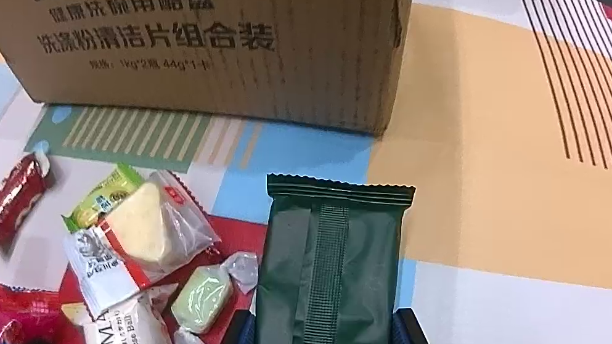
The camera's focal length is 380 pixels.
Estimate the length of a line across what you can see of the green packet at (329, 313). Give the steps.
True span ≈ 4.2 cm
Edges: (256, 306), (390, 319)
Span in pixels = sqrt((390 - 256)^2 + (319 - 306)^2) = 135 px
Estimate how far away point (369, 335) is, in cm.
11.0
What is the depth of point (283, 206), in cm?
13.1
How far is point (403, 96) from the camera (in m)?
0.190
